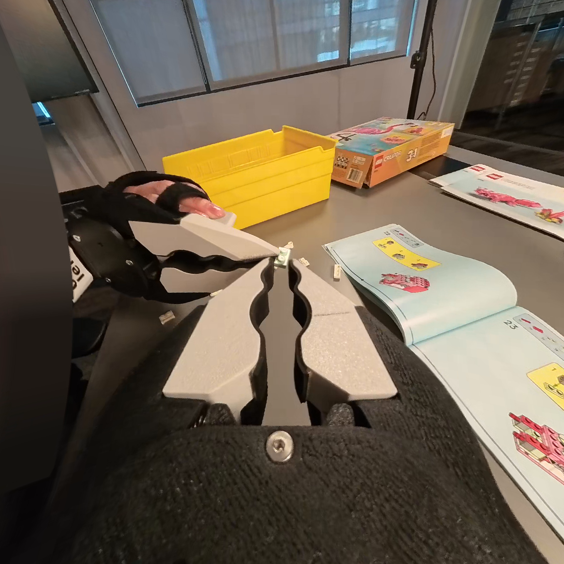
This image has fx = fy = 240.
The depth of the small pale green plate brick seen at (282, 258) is 0.15 m.
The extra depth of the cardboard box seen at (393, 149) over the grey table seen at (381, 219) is 0.06 m.
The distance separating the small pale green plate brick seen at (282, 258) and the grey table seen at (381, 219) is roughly 0.30 m.
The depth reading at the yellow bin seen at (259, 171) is 0.37 m.
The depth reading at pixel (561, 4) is 2.14 m.
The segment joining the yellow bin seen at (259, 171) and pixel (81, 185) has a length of 3.03 m.
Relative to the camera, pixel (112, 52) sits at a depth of 2.03 m.
